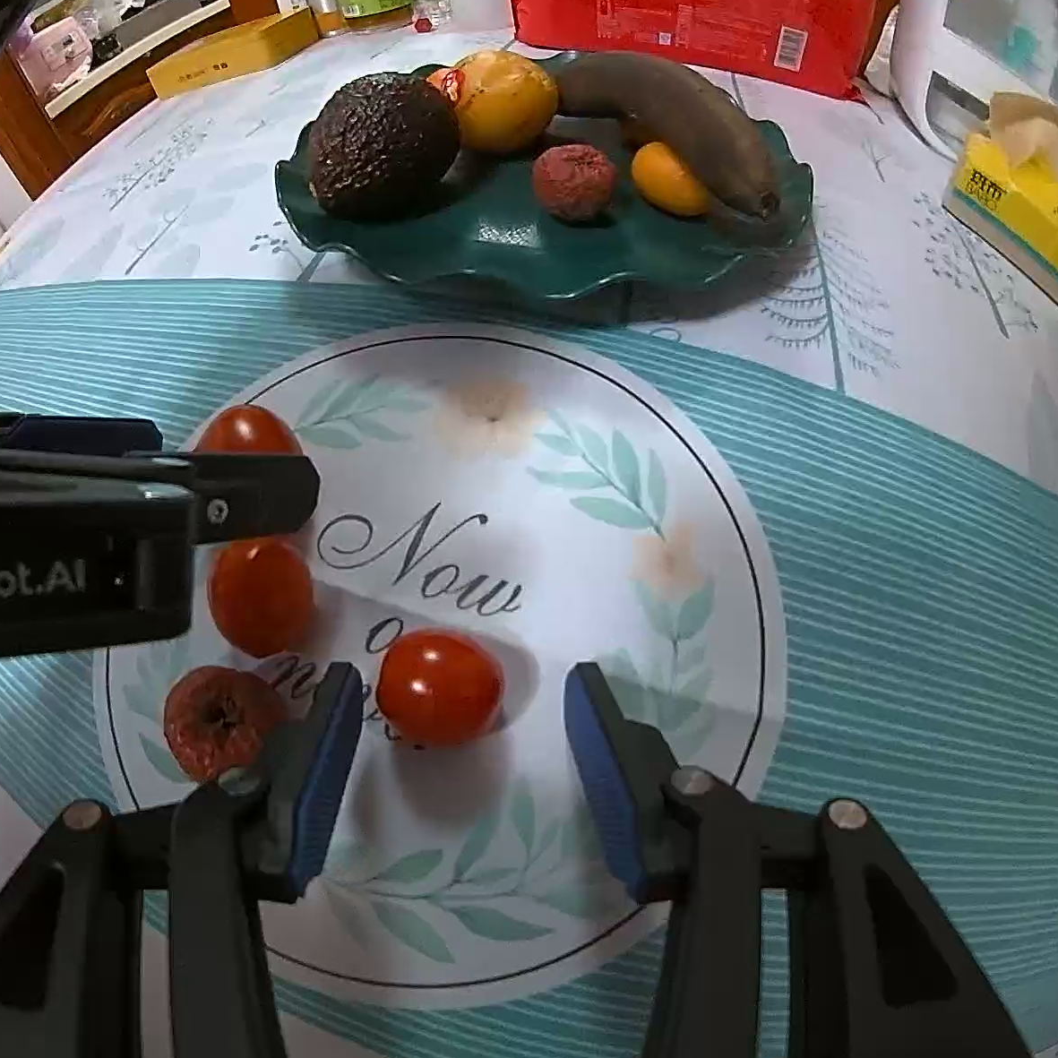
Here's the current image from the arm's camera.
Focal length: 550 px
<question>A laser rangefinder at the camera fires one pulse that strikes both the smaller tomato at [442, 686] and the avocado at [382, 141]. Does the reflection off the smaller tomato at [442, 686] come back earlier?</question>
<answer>Yes</answer>
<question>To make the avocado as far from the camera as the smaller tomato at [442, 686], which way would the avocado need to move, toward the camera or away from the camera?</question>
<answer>Toward the camera</answer>
